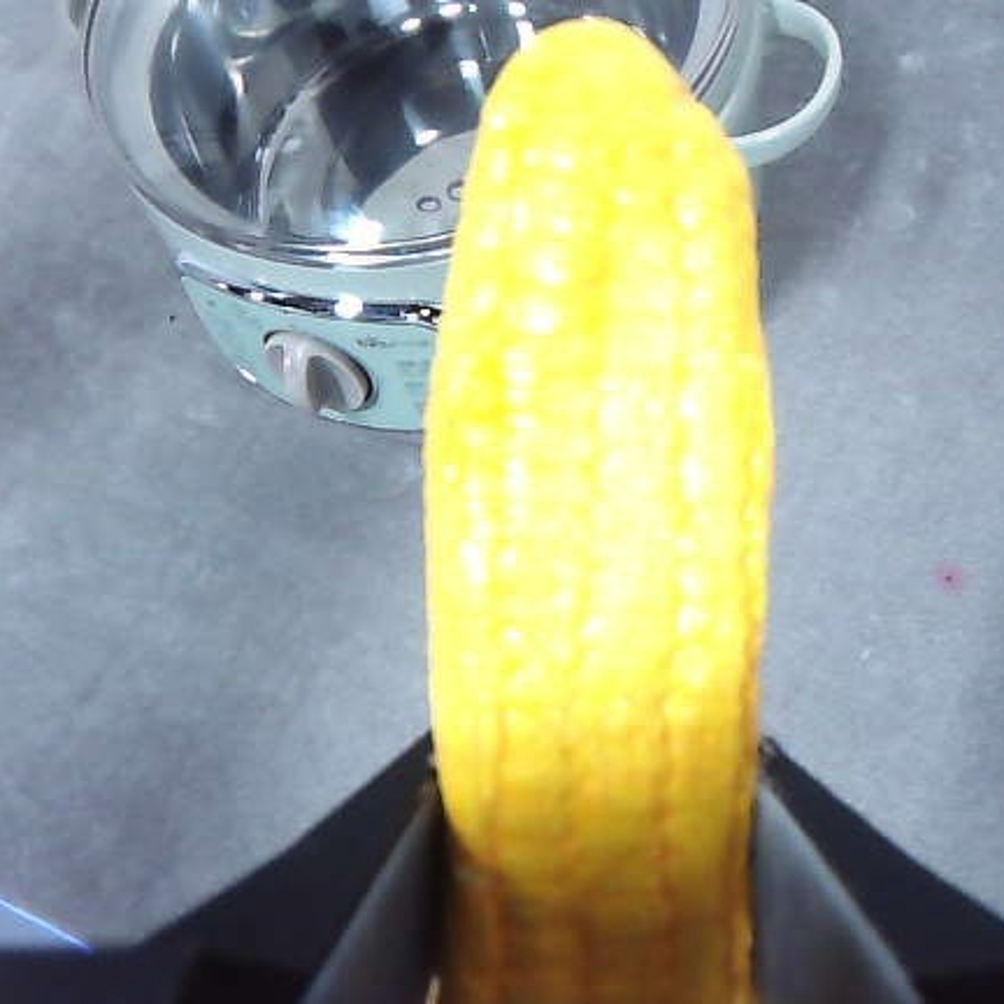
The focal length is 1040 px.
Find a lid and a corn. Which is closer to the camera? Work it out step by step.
Lid: pixel (298, 128), depth ≈ 45.7 cm
Corn: pixel (598, 424), depth ≈ 9.8 cm
Depths: 9.8 < 45.7
Closer to the camera: corn
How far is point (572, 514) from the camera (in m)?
0.097
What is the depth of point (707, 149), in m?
0.106
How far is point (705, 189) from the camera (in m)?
0.104
